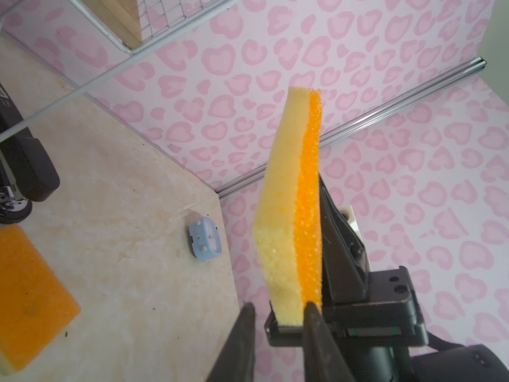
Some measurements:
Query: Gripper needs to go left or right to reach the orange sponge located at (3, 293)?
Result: left
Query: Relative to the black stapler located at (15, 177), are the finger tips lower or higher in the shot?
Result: Lower.
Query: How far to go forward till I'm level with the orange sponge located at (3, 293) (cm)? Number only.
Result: 10.0
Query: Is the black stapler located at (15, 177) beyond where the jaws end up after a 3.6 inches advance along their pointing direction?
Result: Yep.
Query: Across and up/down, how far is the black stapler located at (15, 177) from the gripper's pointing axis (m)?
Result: 0.276 left, 0.029 down
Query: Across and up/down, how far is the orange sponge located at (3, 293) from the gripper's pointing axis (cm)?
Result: 25.7 left, 10.7 down
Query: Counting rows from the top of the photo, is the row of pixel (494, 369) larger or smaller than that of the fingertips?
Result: Larger.
